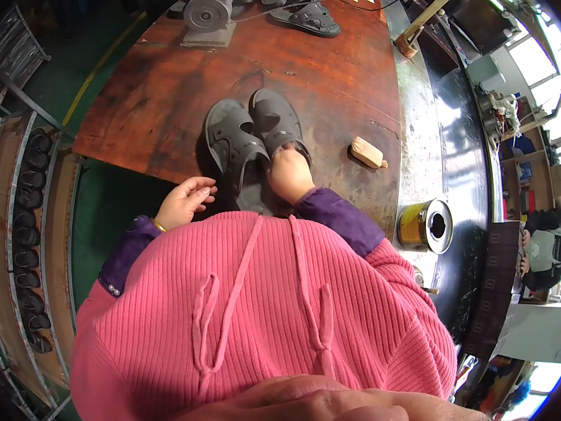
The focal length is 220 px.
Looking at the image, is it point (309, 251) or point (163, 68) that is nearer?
point (309, 251)

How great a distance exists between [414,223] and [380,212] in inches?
3.85

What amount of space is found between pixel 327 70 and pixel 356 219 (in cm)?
47.2

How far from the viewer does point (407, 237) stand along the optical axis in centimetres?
48.4

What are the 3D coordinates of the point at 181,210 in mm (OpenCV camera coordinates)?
(-158, 1, 321)

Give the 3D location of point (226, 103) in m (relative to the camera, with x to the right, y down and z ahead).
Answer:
(-0.109, -0.218, 0.392)

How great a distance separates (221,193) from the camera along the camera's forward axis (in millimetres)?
407

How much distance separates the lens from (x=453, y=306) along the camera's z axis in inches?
25.26

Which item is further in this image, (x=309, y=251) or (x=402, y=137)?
(x=402, y=137)

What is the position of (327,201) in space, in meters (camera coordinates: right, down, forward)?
(0.077, -0.015, 0.350)

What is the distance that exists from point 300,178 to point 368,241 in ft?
0.517

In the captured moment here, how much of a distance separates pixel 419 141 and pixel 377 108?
19.9cm

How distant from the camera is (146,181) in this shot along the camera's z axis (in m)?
0.907

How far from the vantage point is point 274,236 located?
0.256 m

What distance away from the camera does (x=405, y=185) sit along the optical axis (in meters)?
0.556

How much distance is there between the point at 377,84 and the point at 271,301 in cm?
71.5

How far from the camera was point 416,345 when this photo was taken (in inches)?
5.29

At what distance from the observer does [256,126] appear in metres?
0.406

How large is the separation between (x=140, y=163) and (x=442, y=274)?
3.341 feet

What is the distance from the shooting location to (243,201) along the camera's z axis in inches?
15.92

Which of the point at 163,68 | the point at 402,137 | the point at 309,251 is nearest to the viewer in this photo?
the point at 309,251

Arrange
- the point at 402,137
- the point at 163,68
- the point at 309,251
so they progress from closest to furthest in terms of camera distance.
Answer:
1. the point at 309,251
2. the point at 163,68
3. the point at 402,137
